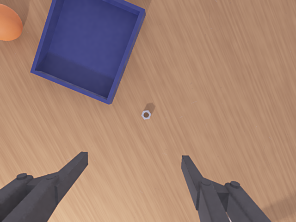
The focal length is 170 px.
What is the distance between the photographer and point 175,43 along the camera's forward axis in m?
0.37

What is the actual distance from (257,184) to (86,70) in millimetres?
474

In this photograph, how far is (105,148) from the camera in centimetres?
40.8

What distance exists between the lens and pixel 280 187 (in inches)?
16.00

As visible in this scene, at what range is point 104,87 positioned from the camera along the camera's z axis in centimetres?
38.6

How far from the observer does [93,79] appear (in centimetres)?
38.5

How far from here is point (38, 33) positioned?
379 mm

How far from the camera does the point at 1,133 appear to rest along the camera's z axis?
0.41 m

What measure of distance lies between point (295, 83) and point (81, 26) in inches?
18.82

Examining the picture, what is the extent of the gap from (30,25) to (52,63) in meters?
0.09

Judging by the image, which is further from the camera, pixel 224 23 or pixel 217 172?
pixel 217 172

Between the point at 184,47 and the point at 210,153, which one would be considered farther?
the point at 210,153

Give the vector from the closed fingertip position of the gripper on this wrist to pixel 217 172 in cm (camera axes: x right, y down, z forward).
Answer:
(17.2, 10.8, 27.6)

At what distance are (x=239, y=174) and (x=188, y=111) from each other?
19.4 cm

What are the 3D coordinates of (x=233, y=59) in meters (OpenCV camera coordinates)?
(0.185, -0.110, 0.373)

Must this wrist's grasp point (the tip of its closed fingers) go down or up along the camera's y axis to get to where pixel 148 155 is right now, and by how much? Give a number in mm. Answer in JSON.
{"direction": "down", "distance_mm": 66}

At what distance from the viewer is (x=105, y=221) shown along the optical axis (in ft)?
1.42

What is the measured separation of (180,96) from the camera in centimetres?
38.7

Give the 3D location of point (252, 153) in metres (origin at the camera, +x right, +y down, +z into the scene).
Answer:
(0.241, 0.098, 0.398)

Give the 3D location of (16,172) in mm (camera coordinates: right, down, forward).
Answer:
(-320, 149, 423)

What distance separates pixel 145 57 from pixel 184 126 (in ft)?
0.59

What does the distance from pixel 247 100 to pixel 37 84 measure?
1.553 ft

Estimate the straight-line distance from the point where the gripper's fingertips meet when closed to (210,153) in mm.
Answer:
318
